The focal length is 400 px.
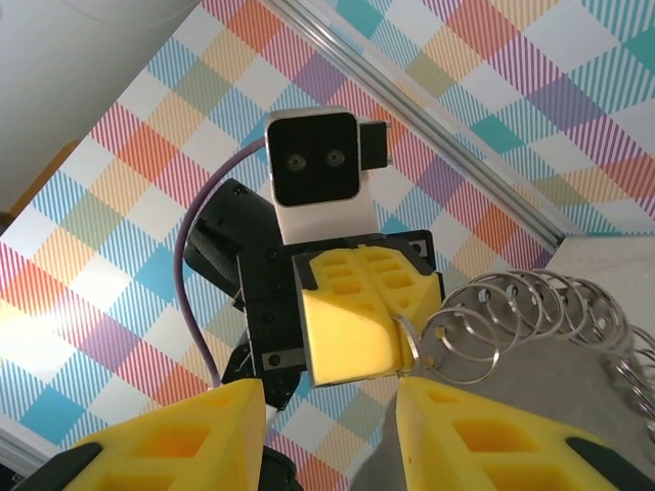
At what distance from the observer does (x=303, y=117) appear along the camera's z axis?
7.03 inches

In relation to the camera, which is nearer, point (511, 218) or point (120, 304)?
point (120, 304)

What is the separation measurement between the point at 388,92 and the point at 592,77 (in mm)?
408

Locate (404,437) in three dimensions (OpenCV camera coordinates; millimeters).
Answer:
(17, 40, 85)

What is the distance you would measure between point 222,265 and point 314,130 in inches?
5.01

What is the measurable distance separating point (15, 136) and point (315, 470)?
244.4 cm

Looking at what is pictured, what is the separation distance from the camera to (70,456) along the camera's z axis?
0.06 metres

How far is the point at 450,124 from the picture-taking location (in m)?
0.85

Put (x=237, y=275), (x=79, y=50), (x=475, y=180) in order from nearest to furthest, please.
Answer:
(x=237, y=275) < (x=475, y=180) < (x=79, y=50)

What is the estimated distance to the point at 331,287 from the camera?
14.4 cm

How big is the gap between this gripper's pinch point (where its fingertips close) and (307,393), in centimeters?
81.6

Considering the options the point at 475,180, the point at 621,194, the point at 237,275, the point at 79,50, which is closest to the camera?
the point at 237,275

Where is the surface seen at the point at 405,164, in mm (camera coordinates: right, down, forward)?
(185, -185, 896)

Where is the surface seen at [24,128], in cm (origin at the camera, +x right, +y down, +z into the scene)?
(-167.7, -66.6, 223.6)

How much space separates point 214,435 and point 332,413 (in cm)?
86.7

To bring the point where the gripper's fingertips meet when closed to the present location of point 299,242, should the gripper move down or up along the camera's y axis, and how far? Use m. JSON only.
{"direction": "up", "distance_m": 0.037}

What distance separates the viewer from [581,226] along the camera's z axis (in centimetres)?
85.3

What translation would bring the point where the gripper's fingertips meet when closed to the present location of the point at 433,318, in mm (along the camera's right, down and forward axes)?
(33, -13, 33)

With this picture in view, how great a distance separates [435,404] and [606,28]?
582 mm

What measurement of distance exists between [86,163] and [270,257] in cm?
76.1

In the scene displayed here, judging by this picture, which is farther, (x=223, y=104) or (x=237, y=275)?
(x=223, y=104)

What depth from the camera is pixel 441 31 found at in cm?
64.2

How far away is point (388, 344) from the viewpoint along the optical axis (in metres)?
0.12

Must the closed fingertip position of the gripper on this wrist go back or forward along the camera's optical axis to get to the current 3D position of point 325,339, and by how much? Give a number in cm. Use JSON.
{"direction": "forward", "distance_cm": 4.2}

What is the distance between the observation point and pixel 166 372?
2.678 ft

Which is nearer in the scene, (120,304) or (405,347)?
(405,347)

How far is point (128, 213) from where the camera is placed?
2.632ft
